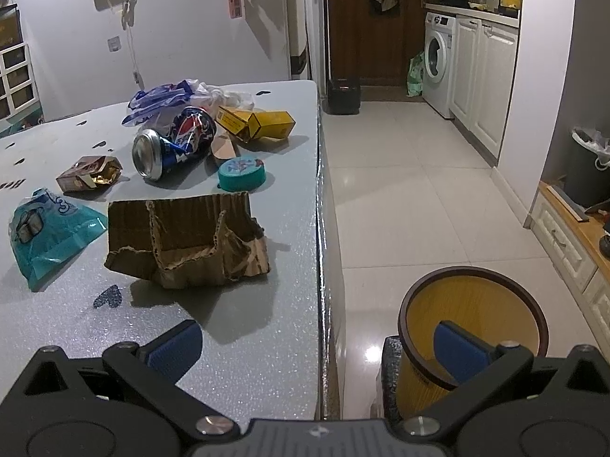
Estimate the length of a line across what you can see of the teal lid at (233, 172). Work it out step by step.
Physical size ≈ 4.9 cm
Endpoints: (217, 174), (265, 171)
Size in pixels = √((265 − 217)² + (174 − 171)²) = 48 px
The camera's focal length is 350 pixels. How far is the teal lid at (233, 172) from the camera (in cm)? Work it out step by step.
Distance from the camera = focal length × physical size / size in pixels = 350 × 4.9 / 48 = 35.7 cm
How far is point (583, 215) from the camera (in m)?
1.104
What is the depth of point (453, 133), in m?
2.318
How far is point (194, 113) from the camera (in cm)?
38.5
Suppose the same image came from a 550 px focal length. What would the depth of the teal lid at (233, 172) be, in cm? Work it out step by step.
Distance from the camera = focal length × physical size / size in pixels = 550 × 4.9 / 48 = 56.1 cm
